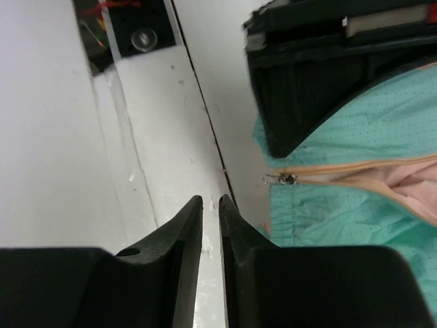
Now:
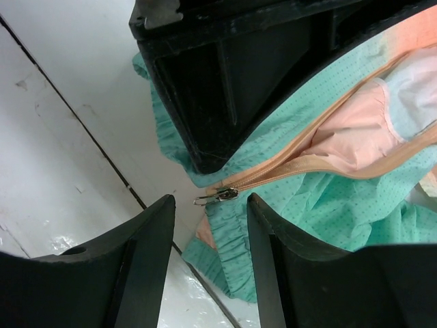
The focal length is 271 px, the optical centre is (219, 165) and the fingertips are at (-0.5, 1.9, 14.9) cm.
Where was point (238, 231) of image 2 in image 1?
[291, 217]
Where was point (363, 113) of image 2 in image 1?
out of view
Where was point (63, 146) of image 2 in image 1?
[192, 128]
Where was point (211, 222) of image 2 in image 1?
[271, 200]
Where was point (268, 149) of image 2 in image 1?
[332, 158]
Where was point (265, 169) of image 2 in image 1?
[325, 172]
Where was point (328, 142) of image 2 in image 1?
[415, 187]
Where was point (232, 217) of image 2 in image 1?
[289, 204]
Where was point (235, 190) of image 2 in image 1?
[294, 178]
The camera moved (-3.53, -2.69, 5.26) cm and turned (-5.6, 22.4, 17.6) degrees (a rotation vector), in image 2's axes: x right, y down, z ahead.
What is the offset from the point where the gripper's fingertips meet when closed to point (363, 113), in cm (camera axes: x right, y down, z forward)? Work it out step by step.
In image 1: out of view, so can't triangulate
Depth ≈ 31.1 cm
Right of the camera ≈ 16.7 cm
Down from the camera ≈ -6.1 cm
Offset = (right, down, depth) − fingertips = (16.7, -6.1, 31.1) − (-0.5, 1.9, 14.9) = (17.2, -8.0, 16.2) cm
Is that point where the fingertips would close? no
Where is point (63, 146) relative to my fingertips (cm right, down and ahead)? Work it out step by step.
In image 1: (192, 128)
Lens distortion: small
With the camera's turn undone = (192, 128) rotated by (5.6, -22.4, -17.6) degrees = (58, 123)
Shift in y = 123 − 146 = -23 px
Pixels from centre = 123 − 165 = -42 px
Depth = (focal length × move down − pixels from centre × move ahead) ÷ shift = (271 × (-2.69) − (-42) × 5.26) ÷ (-23) = (-728.99 − (-220.92)) ÷ (-23) = -508.07 ÷ (-23) = 22.1 cm
Right of the camera ≈ -12.9 cm
Down from the camera ≈ -1.6 cm
Offset = (right, down, depth) − fingertips = (-12.9, -1.6, 22.1) − (-0.5, 1.9, 14.9) = (-12.4, -3.5, 7.2) cm
Is that point where the fingertips would close? no
